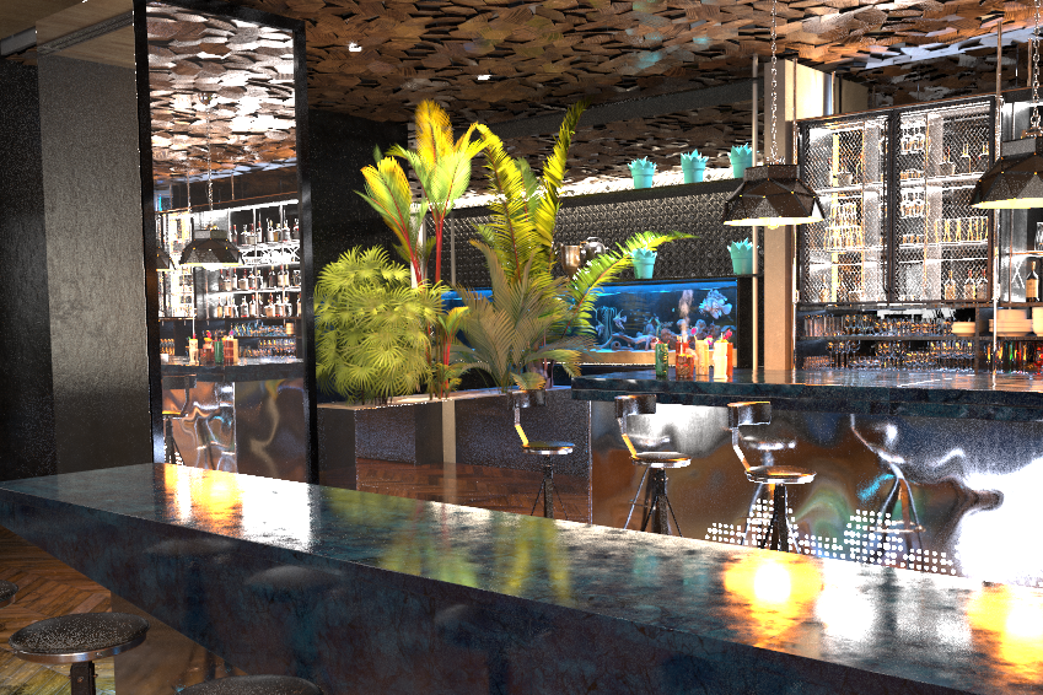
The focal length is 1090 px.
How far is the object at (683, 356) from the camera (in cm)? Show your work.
Endpoints: (682, 337), (682, 380)
Real size ≈ 26.1 cm
Size in the image = 380 - 337 = 43 px
Distance = focal length × real size / size in the image = 1090 × 26.1 / 43 = 661.6 cm
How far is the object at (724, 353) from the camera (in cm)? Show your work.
Endpoints: (727, 330), (726, 381)
Real size ≈ 29.3 cm
Size in the image = √((727 - 726)² + (381 - 330)²) = 51 px
Distance = focal length × real size / size in the image = 1090 × 29.3 / 51 = 626.2 cm
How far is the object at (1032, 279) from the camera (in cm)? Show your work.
Endpoints: (1031, 261), (1032, 302)
Real size ≈ 29.5 cm
Size in the image = √((1032 - 1031)² + (302 - 261)²) = 41 px
Distance = focal length × real size / size in the image = 1090 × 29.5 / 41 = 784.3 cm
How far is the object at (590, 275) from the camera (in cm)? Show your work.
Endpoints: (573, 274), (614, 279)
Real size ≈ 41.0 cm
Size in the image = √((614 - 573)² + (279 - 274)²) = 41 px
Distance = focal length × real size / size in the image = 1090 × 41.0 / 41 = 1090.0 cm
